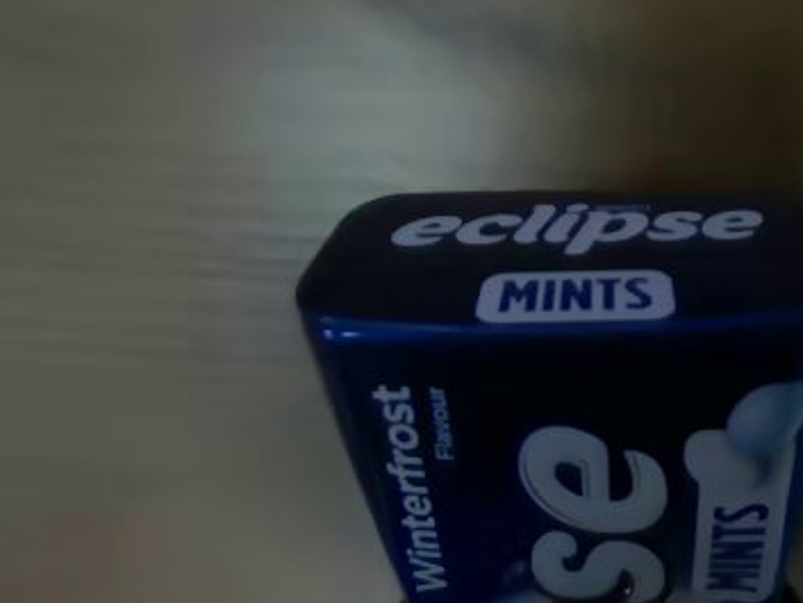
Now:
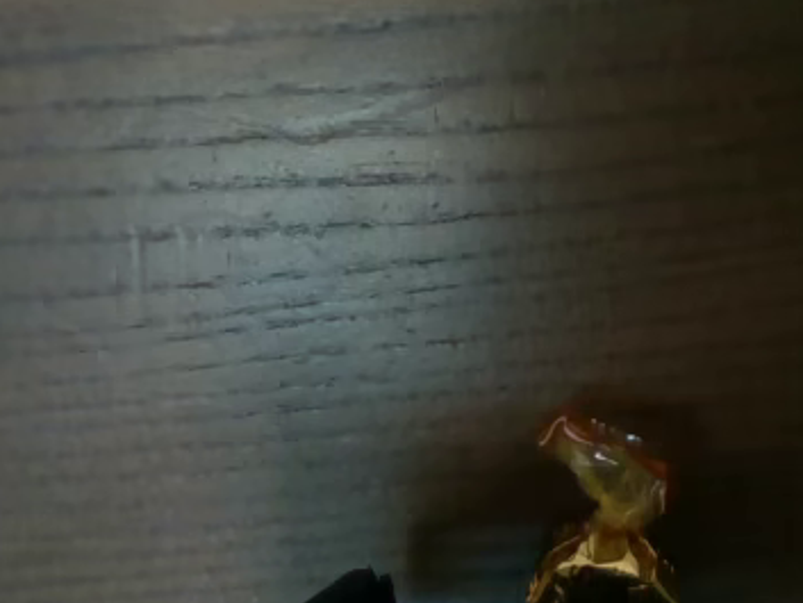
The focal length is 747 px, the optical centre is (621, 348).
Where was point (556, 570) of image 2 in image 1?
moved
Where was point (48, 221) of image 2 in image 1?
out of view
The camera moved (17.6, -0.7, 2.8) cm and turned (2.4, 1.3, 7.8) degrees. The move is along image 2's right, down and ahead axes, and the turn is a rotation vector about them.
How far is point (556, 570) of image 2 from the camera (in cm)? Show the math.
Same point in image 1: it moved, so can't triangulate
Depth ≈ 9.3 cm
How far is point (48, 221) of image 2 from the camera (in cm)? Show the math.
Same point in image 1: out of view, so can't triangulate
Depth ≈ 9.3 cm
